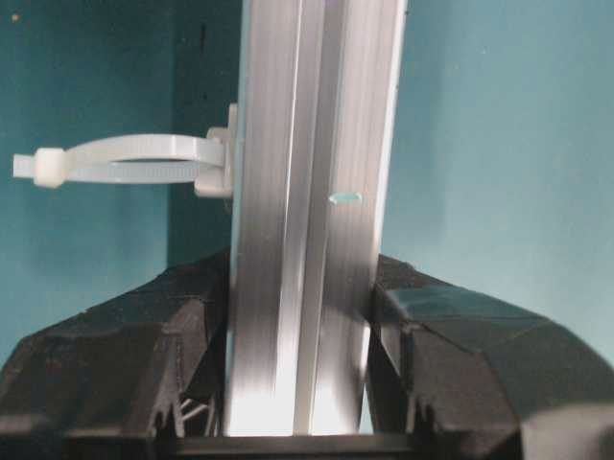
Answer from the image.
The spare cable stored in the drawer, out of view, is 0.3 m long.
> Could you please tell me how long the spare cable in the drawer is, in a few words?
0.3 m
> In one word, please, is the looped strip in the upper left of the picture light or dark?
Light
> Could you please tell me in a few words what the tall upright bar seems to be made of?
Shiny metal
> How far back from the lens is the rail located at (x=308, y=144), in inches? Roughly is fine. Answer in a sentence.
Its depth is about 5 inches.
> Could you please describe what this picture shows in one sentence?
A shiny silver bar stands upright between dark, angular gripper parts, with a looped white zip tie to its left and a teal surface behind.
